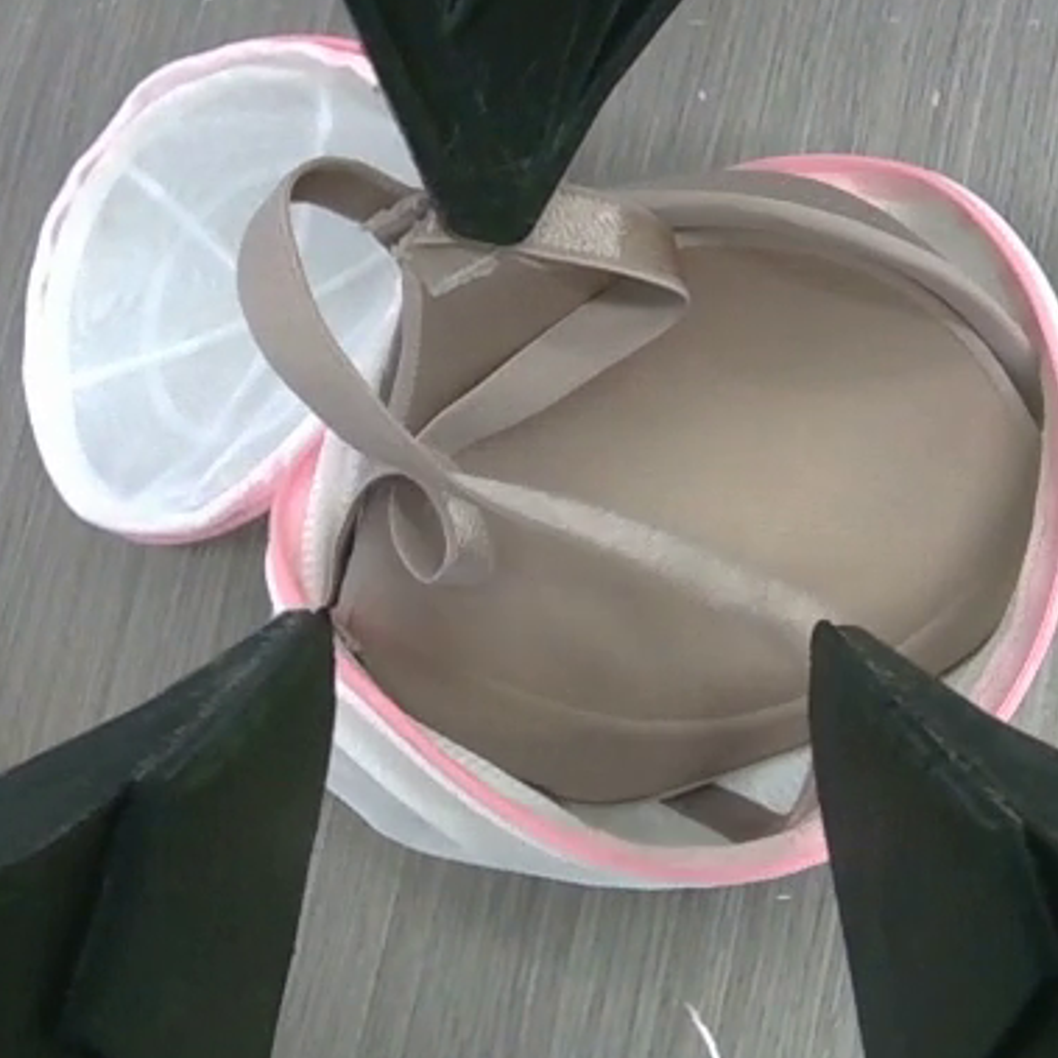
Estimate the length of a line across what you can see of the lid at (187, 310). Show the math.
True size ≈ 14.9 cm
Edges: (107, 529), (288, 39)
Apparent size = √((288 − 107)² + (529 − 39)²) = 522 px
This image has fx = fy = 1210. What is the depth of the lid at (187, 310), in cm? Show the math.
Distance = focal length × true size / apparent size = 1210 × 14.9 / 522 = 34.5 cm
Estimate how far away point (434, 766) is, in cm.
21.5
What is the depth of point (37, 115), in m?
0.39
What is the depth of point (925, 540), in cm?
21.2
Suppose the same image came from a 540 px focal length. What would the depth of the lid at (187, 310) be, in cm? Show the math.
Distance = focal length × true size / apparent size = 540 × 14.9 / 522 = 15.4 cm
